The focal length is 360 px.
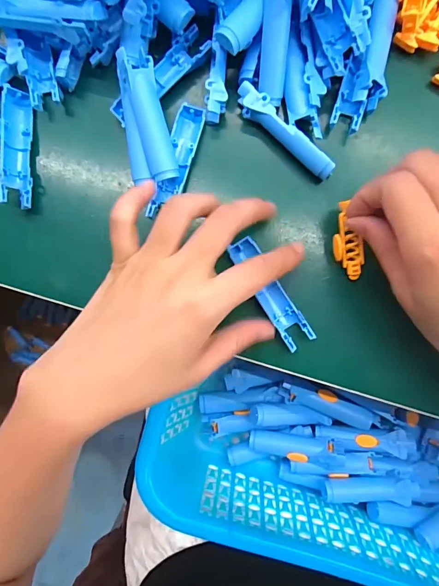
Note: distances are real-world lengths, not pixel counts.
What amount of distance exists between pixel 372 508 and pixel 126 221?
0.307m

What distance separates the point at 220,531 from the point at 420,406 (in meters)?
0.163

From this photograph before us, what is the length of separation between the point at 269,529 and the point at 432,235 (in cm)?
23.6

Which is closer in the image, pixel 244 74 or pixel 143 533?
pixel 244 74

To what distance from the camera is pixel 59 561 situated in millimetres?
917

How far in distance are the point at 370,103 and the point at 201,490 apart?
30.9 cm

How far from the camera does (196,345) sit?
0.185m

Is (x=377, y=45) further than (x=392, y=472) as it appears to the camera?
No

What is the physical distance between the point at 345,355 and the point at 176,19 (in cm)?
23.9

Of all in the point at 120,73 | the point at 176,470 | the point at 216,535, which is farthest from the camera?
the point at 176,470

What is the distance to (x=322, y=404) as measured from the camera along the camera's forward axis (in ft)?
0.992

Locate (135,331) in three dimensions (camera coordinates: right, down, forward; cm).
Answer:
(-4.1, 1.9, 17.8)

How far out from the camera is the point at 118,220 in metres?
0.192

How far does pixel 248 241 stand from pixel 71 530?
3.432 feet

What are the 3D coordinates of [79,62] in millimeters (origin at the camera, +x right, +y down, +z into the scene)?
(-95, -157, 245)

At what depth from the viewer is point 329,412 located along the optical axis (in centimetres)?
30.3

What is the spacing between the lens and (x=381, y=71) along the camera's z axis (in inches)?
9.07

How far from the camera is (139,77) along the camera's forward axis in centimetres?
21.8

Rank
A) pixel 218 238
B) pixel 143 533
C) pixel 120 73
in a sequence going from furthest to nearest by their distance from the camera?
pixel 143 533 > pixel 120 73 > pixel 218 238

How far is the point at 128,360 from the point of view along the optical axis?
0.585ft

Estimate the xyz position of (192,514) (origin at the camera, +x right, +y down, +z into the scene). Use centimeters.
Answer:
(-2.0, 16.2, 26.4)

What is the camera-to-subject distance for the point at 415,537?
302mm

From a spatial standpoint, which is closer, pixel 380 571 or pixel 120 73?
pixel 120 73
